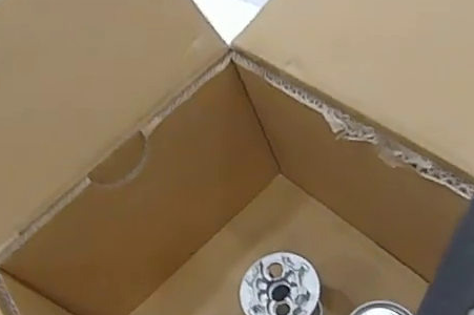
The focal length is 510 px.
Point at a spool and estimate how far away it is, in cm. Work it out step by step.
Pixel: (276, 292)
Edge pixels: (239, 296), (321, 296)
Apparent size = 321 − 239 = 82 px
True size ≈ 5.8 cm
Depth = focal length × true size / apparent size = 510 × 5.8 / 82 = 36.1 cm
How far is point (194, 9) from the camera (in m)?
0.370
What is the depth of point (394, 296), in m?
0.385
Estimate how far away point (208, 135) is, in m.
0.412
